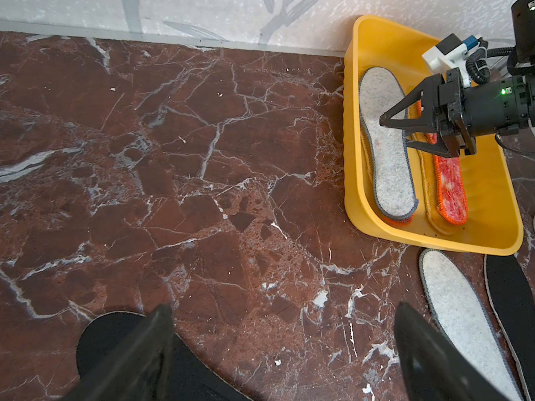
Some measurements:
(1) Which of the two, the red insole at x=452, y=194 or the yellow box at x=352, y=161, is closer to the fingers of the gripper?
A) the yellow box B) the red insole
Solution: A)
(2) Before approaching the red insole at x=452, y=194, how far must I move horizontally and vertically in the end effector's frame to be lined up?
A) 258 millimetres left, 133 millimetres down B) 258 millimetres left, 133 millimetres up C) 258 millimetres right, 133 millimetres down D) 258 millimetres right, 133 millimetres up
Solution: C)
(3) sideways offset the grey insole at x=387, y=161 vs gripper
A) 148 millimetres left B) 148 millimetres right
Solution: B)
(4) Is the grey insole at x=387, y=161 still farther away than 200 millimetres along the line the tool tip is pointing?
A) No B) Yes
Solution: B)
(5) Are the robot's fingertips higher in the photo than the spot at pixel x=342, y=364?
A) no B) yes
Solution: B)
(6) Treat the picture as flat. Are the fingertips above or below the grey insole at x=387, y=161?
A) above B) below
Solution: B)
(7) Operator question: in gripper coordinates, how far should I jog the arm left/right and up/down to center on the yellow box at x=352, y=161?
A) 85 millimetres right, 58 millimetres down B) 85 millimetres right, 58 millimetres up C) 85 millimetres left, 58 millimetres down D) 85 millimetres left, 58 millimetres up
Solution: A)
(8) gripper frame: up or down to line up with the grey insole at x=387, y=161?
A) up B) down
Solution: B)
